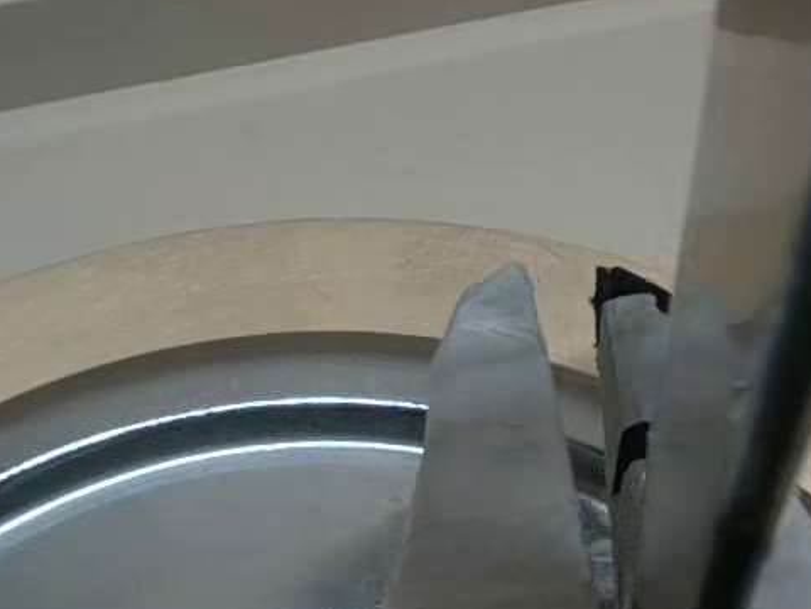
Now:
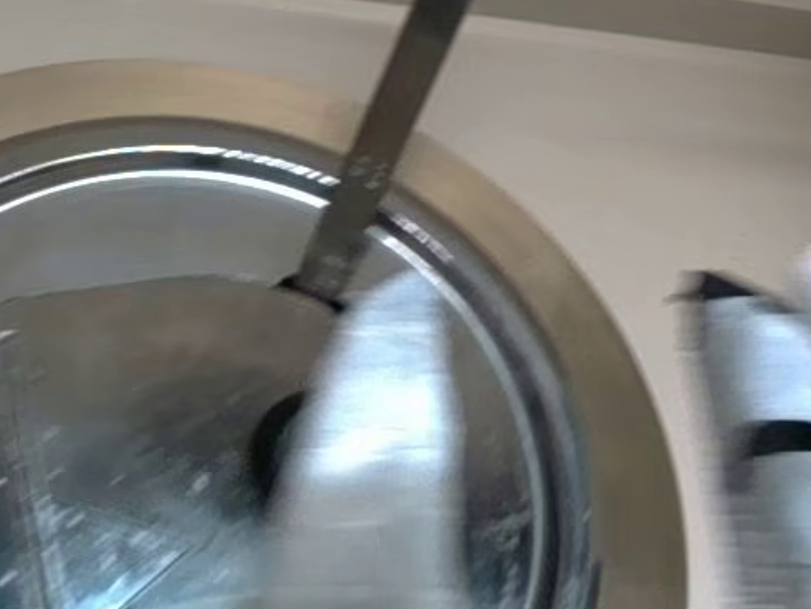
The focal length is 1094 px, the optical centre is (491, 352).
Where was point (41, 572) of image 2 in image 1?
out of view
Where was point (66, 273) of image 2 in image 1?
out of view
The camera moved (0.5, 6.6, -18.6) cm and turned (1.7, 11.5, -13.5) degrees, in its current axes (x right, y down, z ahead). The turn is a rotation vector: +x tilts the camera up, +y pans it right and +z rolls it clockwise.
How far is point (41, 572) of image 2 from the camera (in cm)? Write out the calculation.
Match in image 1: out of view, so can't triangulate
Estimated depth ≈ 28.9 cm
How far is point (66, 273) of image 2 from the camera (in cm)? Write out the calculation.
Match in image 1: out of view, so can't triangulate
Estimated depth ≈ 32.5 cm
